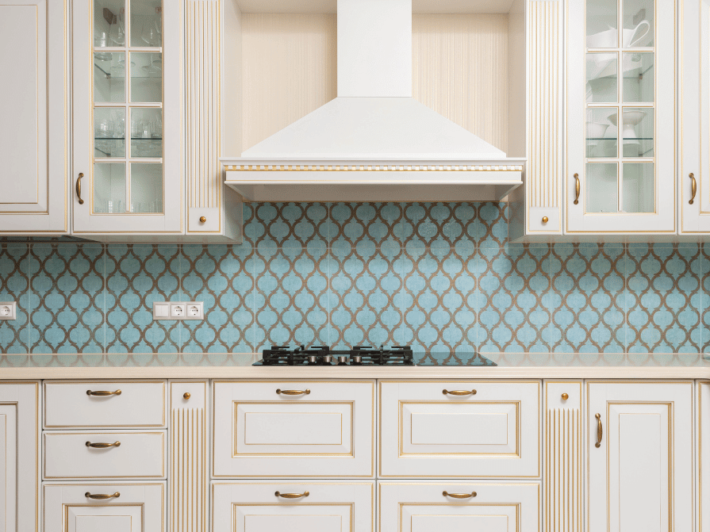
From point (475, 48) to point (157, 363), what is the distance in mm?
1799

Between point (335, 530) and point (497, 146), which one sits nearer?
point (335, 530)

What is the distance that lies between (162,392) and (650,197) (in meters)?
1.87

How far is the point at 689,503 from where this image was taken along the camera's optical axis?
6.90ft

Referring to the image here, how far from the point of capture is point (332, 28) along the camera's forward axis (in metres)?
2.70

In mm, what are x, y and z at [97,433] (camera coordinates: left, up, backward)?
(870, -565, -2089)

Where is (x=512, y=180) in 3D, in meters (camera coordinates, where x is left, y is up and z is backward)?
(-0.54, 0.29, -2.20)

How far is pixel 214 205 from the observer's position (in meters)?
2.32

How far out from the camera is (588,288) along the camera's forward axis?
8.74 feet

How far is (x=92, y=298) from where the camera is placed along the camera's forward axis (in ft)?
8.62

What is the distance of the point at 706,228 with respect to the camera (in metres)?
2.33

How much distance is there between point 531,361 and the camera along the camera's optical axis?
2.29 m

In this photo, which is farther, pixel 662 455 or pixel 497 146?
pixel 497 146

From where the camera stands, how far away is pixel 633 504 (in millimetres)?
2106

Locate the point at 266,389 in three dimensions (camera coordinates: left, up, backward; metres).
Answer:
(0.30, -0.42, -2.12)

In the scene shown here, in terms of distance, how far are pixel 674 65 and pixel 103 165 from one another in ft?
6.91

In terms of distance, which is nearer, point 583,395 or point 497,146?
point 583,395

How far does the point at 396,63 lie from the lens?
2.45 meters

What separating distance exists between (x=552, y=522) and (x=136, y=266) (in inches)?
73.8

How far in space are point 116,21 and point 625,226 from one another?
2.00 m

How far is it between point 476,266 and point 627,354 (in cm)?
70
